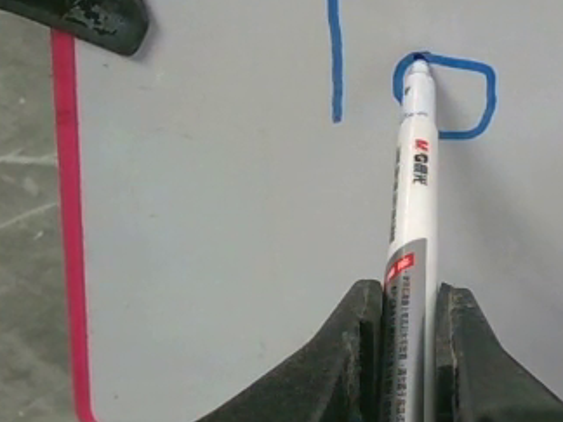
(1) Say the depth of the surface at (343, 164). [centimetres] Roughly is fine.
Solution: 23 centimetres.
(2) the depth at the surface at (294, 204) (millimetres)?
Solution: 240 millimetres.
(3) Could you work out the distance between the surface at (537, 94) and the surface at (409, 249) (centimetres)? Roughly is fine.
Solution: 8 centimetres.
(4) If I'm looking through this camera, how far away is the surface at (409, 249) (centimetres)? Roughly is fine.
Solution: 15 centimetres.
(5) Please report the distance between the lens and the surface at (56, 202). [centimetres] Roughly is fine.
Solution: 37 centimetres.
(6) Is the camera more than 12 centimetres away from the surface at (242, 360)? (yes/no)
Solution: Yes.
